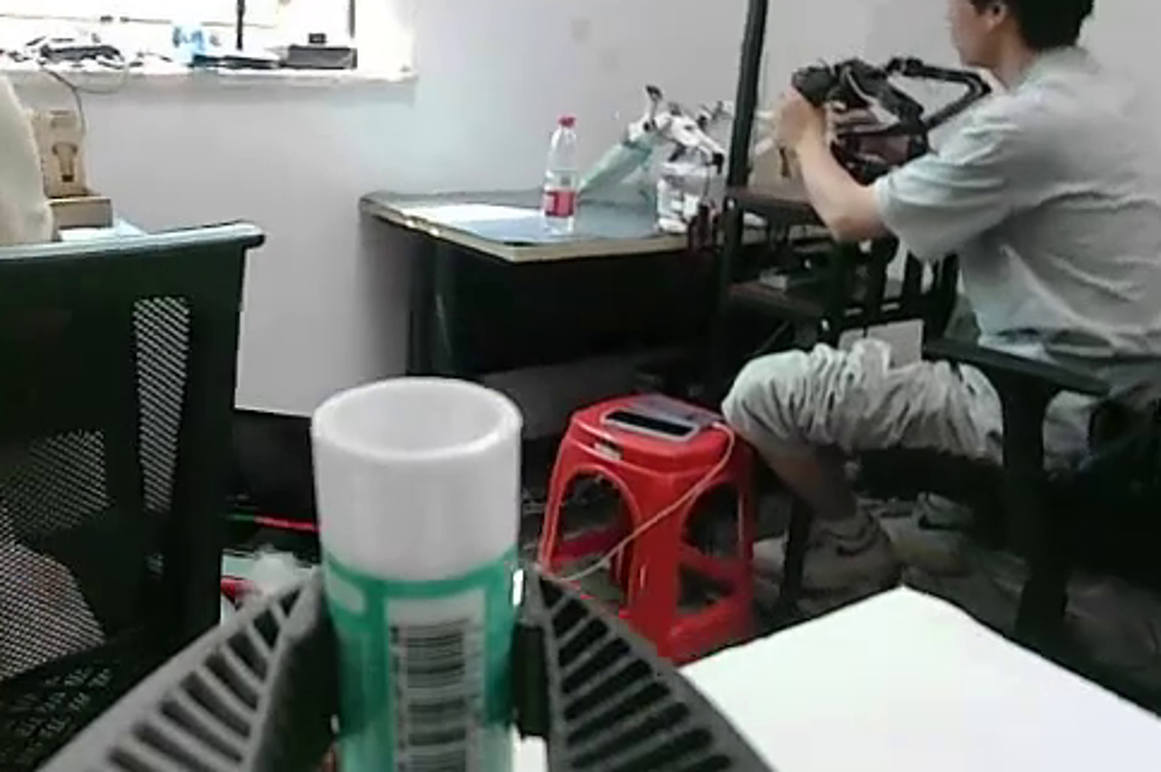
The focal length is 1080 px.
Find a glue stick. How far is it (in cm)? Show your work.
Position in the image: (416, 653)
Edge pixels: (341, 671), (509, 671)
Apparent size = 509 - 341 = 168 px
Real size ≈ 1.8 cm
Distance = focal length · real size / apparent size = 1080 · 1.8 / 168 = 11.6 cm
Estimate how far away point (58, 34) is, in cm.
220.7
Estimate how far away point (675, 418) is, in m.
2.139
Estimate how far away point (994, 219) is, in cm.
167.8
